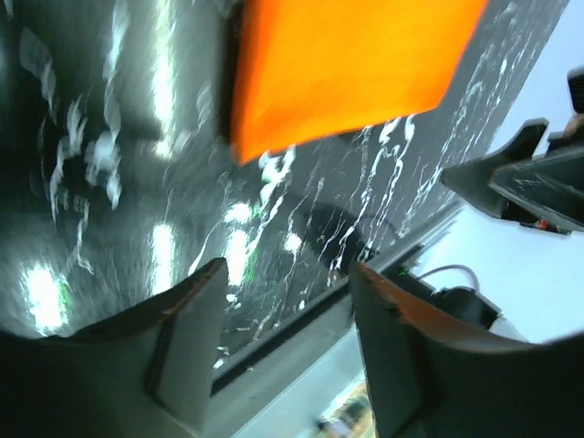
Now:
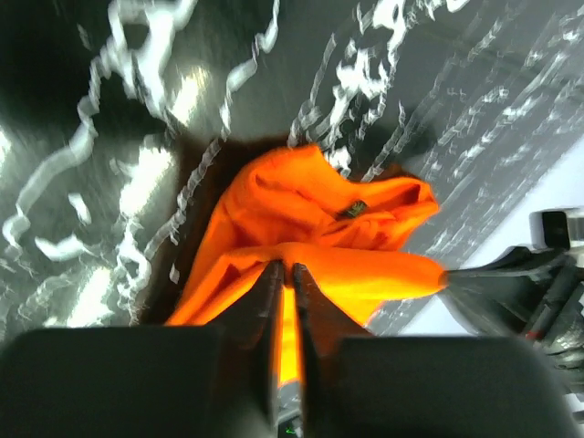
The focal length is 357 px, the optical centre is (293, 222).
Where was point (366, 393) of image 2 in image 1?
on the gripper
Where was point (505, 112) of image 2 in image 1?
out of view
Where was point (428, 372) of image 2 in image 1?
on the gripper
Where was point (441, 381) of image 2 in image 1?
on the gripper
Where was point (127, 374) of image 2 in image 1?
on the gripper
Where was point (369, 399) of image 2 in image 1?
on the gripper
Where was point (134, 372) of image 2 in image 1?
on the gripper
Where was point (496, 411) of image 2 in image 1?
on the gripper
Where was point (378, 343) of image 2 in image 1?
on the gripper
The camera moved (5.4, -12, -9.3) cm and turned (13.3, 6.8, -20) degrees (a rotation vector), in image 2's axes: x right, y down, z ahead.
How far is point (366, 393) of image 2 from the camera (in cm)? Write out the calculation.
In image 1: it moves with the camera, so can't triangulate
Depth ~ 3.0 cm
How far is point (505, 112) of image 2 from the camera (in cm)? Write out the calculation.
In image 1: out of view, so can't triangulate
Depth ~ 33.3 cm
